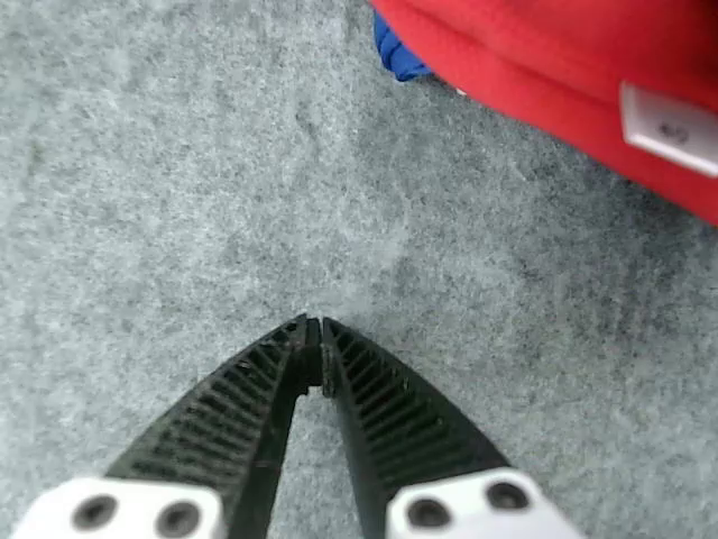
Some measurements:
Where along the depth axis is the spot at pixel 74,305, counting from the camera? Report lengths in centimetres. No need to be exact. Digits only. 16
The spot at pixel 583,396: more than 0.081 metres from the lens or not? yes
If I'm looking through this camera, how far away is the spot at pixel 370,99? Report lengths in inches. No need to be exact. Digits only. 7
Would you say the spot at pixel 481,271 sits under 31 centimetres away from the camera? yes
